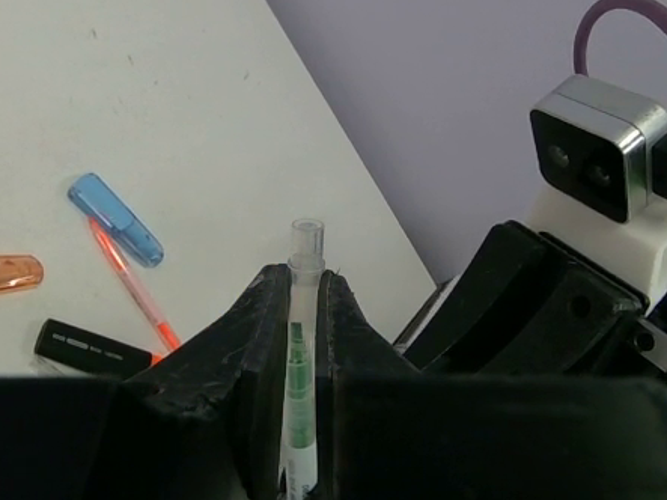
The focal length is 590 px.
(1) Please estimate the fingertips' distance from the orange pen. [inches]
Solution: about 12.4 inches
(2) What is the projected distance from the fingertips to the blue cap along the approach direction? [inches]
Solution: about 7.9 inches
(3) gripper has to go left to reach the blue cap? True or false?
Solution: true
